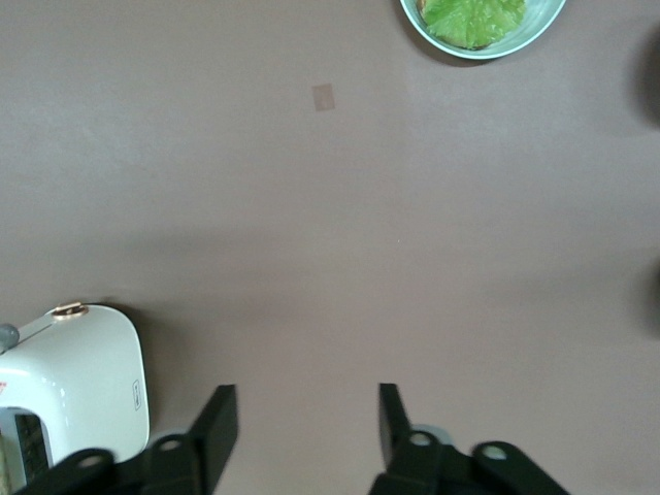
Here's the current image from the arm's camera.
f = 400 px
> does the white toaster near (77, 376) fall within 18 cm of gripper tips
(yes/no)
No.
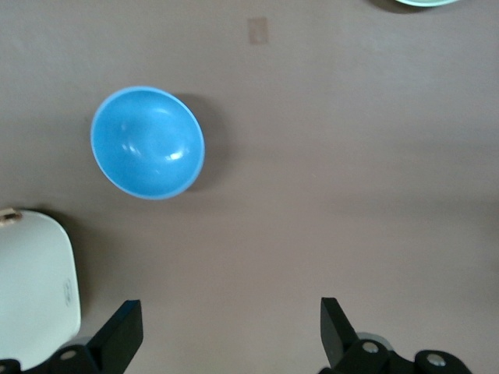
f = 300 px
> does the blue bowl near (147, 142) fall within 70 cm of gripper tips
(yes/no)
Yes.
